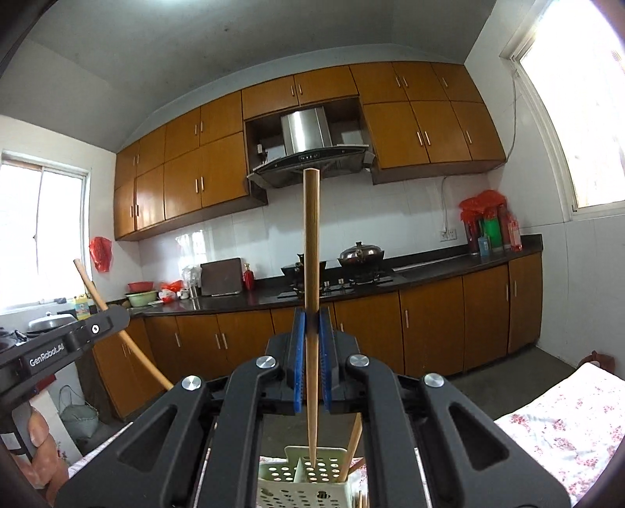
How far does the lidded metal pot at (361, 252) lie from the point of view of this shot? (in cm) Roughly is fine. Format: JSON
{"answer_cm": 144}
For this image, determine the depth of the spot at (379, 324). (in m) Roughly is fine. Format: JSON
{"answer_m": 1.25}
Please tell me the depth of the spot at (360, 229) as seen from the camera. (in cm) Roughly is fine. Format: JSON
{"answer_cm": 179}
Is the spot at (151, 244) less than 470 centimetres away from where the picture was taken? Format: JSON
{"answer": true}
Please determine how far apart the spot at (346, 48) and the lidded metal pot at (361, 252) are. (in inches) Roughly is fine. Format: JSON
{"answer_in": 68}
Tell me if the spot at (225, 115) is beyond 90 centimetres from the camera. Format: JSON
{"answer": true}
